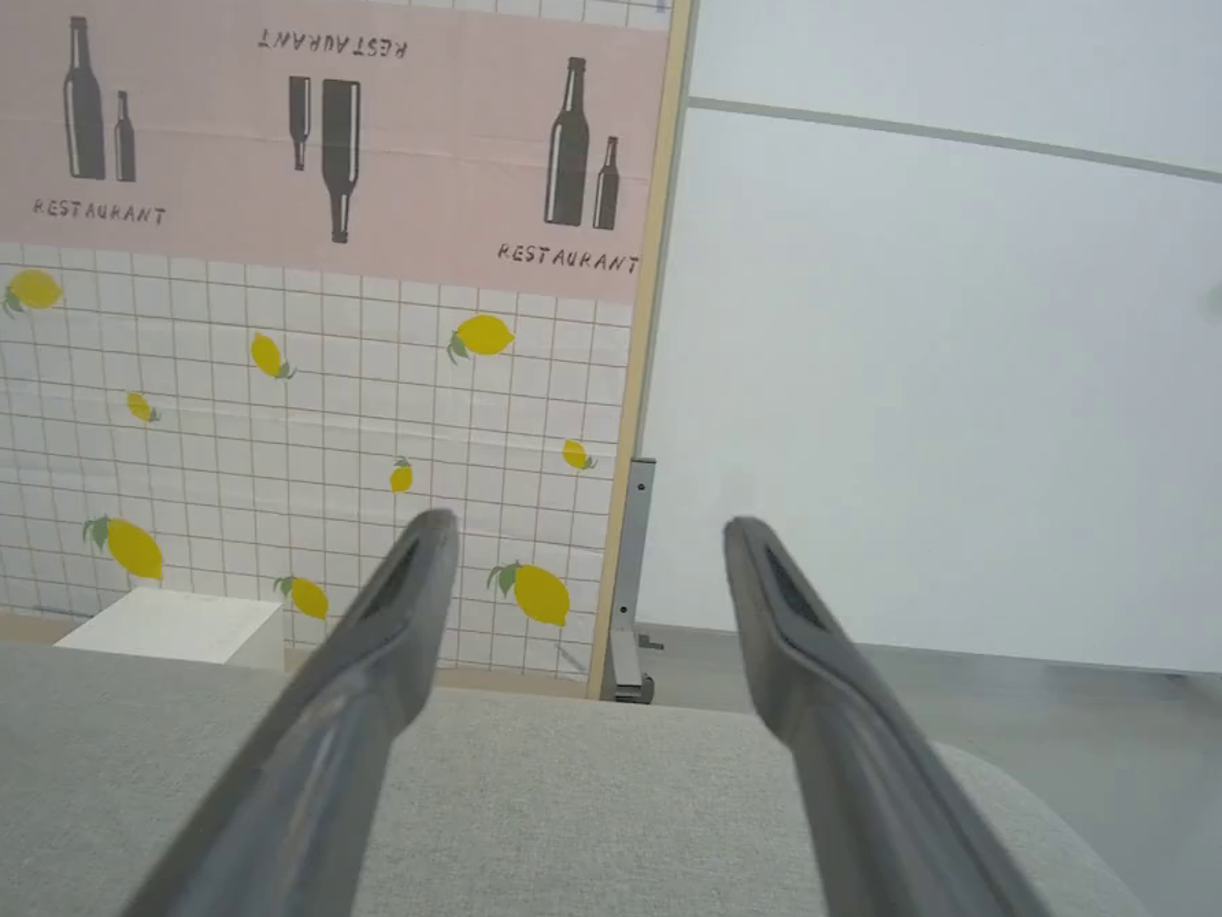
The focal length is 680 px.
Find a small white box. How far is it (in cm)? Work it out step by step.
Position in the image: (171, 625)
Opposite edges: (96, 616), (284, 636)
Apparent span = √((284 − 96)² + (636 − 616)²) = 189 px
Actual span ≈ 24.5 cm
Distance from the camera = focal length × actual span / apparent span = 680 × 24.5 / 189 = 88.1 cm
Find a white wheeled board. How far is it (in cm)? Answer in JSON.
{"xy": [992, 389], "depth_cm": 104.5}
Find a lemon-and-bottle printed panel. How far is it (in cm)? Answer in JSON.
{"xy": [171, 324], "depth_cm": 87.1}
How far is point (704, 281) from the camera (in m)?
1.010
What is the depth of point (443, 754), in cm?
39.9
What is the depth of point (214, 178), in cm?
82.0
